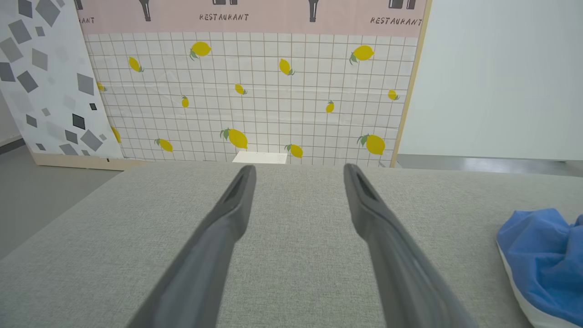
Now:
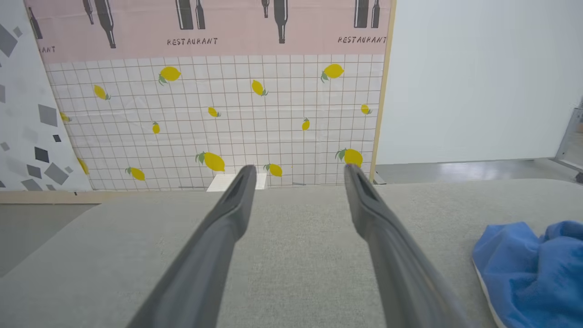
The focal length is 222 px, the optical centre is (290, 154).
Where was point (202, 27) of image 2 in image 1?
[234, 3]
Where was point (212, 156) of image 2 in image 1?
[236, 133]
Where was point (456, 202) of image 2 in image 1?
[481, 189]
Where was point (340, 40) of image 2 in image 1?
[373, 20]
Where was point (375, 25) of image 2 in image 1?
[411, 6]
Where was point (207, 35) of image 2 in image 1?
[238, 11]
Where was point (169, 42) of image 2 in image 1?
[201, 16]
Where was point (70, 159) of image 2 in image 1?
[105, 127]
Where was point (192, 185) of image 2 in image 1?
[216, 159]
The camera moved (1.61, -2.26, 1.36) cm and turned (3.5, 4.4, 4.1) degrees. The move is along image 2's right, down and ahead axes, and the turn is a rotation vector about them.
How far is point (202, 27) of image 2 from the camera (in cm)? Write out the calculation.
Same point in image 1: (234, 3)
Lens distortion: small
With the camera's turn undone = (234, 3) rotated by (-3.5, -4.4, -4.1) degrees = (208, 24)
Disparity in x = 208 - 202 = 6 px, too small to triangulate
Estimated depth ≈ 74.8 cm
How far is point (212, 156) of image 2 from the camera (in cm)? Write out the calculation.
Same point in image 1: (236, 133)
Lens distortion: small
With the camera's turn undone = (236, 133) rotated by (-3.5, -4.4, -4.1) degrees = (217, 151)
Disparity in x = 217 - 212 = 5 px, too small to triangulate
Estimated depth ≈ 93.8 cm
